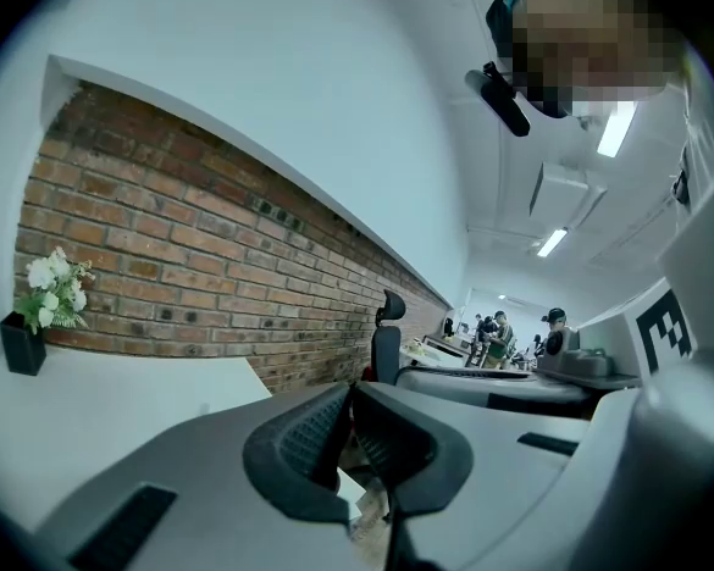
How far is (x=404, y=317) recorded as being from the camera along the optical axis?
80.03 inches

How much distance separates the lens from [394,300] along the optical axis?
109.1cm

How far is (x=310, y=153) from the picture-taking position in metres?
0.51

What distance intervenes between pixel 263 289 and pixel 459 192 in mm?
2689

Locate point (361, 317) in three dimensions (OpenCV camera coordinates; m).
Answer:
(0.035, 0.233, 1.305)

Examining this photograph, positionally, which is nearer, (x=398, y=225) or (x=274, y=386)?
(x=274, y=386)

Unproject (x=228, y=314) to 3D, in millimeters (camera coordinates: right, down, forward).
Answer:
(-464, 102, 582)

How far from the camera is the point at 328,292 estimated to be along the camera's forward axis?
3.203 feet

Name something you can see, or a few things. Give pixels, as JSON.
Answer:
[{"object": "brick wall", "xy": [167, 265]}]

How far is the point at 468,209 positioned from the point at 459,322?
306.5cm

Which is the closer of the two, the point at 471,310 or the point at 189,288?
the point at 189,288

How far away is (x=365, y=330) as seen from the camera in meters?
1.40

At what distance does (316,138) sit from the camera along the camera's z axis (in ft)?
1.67

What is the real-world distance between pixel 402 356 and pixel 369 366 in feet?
1.16

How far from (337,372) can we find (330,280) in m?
0.71

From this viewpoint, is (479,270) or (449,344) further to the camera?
(479,270)

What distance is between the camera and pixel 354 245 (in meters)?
1.05

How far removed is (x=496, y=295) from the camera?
4.11 metres
